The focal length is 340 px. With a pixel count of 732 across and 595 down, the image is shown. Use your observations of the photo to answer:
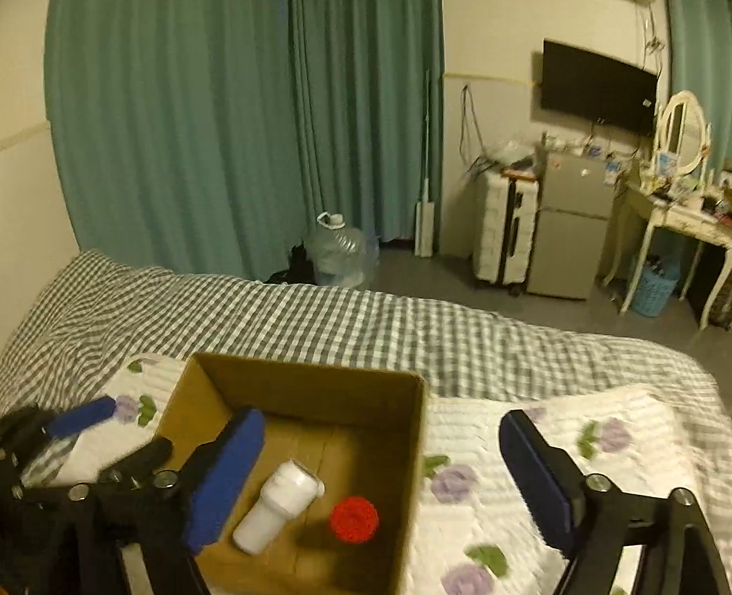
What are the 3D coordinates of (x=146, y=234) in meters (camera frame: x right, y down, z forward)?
(-0.730, -0.217, 0.944)

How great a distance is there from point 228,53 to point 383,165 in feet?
3.304

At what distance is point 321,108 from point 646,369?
185.9cm

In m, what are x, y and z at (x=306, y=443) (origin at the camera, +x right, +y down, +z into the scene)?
(-0.057, 0.135, 0.290)

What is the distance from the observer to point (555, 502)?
64mm

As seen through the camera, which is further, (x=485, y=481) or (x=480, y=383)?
(x=480, y=383)

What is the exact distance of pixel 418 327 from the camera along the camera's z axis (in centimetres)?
40.5

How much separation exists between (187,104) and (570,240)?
5.482 feet

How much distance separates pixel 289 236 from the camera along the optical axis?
185.2 cm

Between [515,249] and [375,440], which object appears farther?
[515,249]

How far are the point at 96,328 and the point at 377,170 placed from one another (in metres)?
1.624

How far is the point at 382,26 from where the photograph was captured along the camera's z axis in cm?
130.9

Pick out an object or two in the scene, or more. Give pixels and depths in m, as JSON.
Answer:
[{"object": "quilt", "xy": [527, 549], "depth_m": 0.199}, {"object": "red cap", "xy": [354, 518], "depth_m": 0.212}, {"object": "white bottle", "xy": [279, 505], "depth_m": 0.223}]

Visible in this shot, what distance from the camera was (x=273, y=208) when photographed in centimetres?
165.7

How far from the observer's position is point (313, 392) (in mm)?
265

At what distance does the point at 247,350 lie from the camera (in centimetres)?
39.0

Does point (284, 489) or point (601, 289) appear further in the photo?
point (601, 289)

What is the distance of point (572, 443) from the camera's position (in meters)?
0.257
